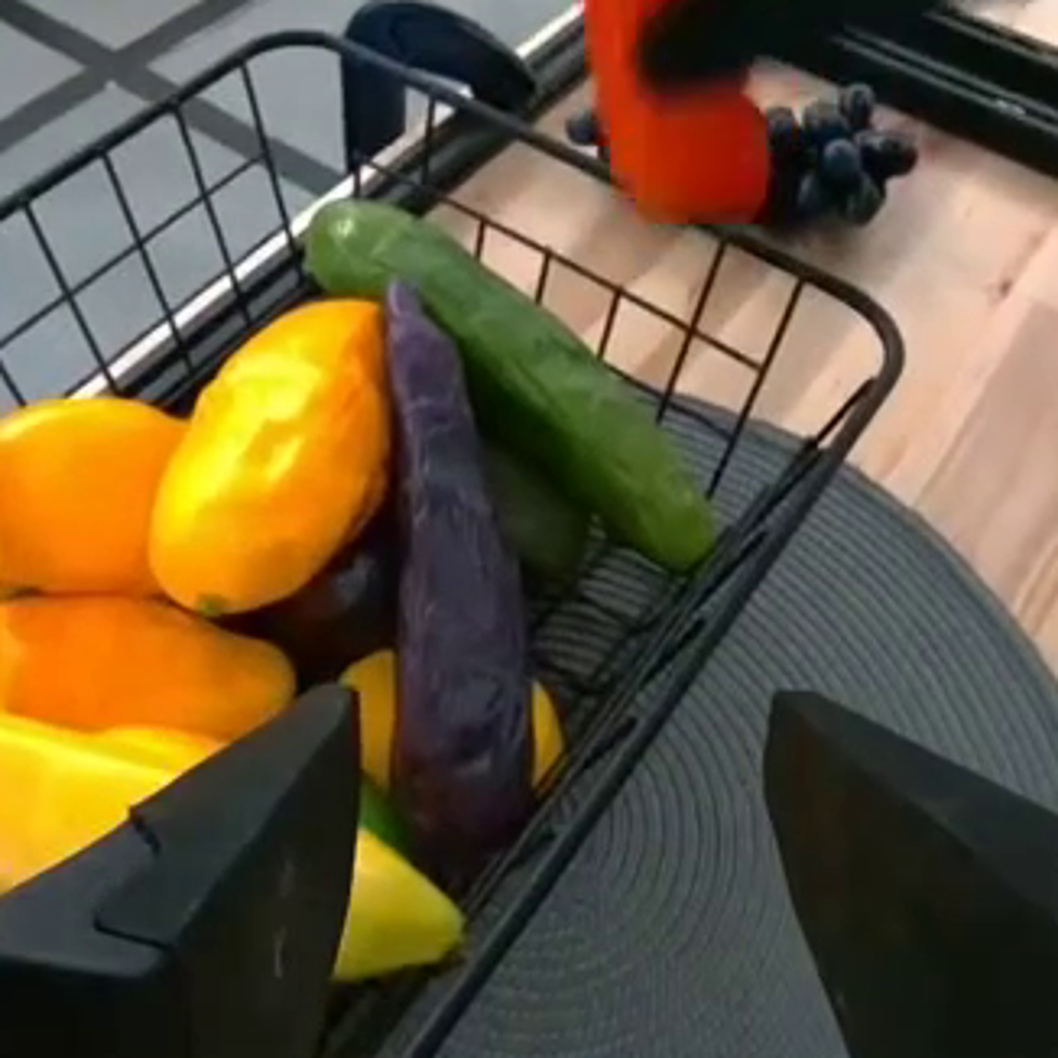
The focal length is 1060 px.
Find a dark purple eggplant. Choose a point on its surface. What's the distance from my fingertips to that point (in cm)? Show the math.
Where the fingertips would meet: pixel (585, 741), depth ≈ 11.0 cm
Dark purple eggplant: pixel (452, 582), depth ≈ 26.4 cm
Forward = object depth − fingertip depth = 26.4 − 11.0 = 15.4 cm
Right of the fingertips ≈ -1.9 cm
Down from the fingertips ≈ -1.3 cm
Total distance = √(forward² + right² + down²) = √(15.4² + (-1.9)² + (-1.3)²) = 15.6 cm
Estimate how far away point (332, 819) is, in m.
0.09
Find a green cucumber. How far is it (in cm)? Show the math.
Position in the image: (530, 387)
Edge pixels: (329, 206), (712, 537)
Size in pixels = √((712 − 329)² + (537 − 206)²) = 506 px
Actual size ≈ 16.0 cm
Depth = focal length × actual size / size in pixels = 1060 × 16.0 / 506 = 33.5 cm
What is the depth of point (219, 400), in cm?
27.6
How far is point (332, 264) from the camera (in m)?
0.33
